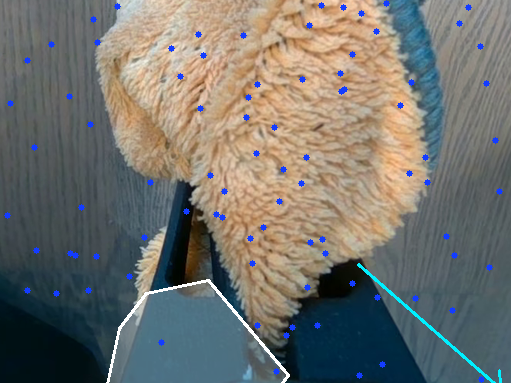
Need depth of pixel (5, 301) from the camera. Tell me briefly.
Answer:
The camera is 0.465 m from pixel (5, 301).
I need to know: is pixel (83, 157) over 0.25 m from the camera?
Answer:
yes
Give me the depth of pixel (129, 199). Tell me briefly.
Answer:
0.460 m, roughly.
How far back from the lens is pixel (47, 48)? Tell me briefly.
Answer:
0.385 m from the camera.
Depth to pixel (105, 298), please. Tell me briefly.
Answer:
0.517 m from the camera.
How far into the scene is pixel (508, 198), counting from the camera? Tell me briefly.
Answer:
Around 0.481 m.
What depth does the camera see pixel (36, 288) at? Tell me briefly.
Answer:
It's about 0.505 m away.
